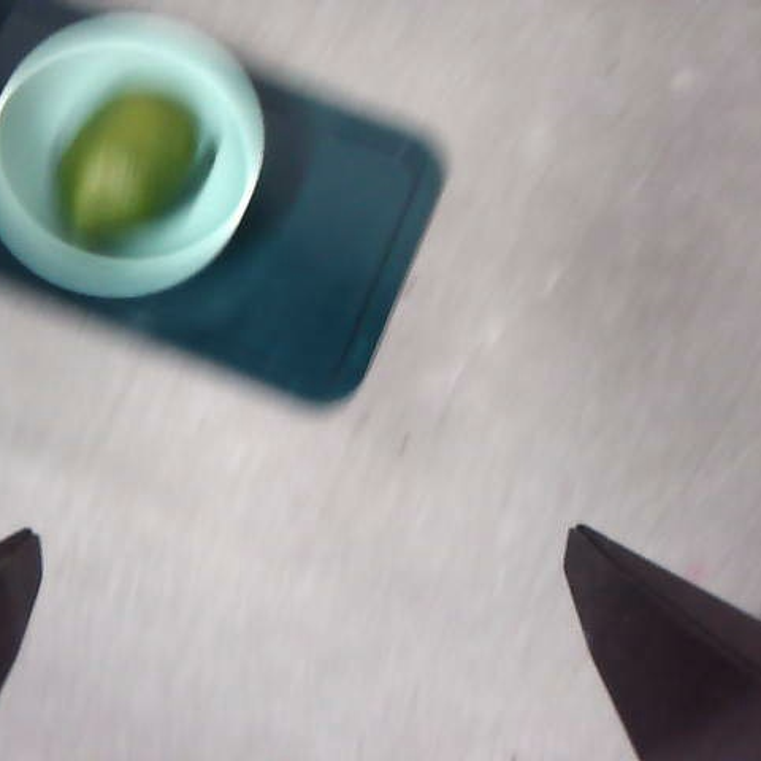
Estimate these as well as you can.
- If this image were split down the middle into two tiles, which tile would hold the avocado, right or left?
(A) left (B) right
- (A)
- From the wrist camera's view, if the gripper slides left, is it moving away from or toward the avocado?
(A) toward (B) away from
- (A)
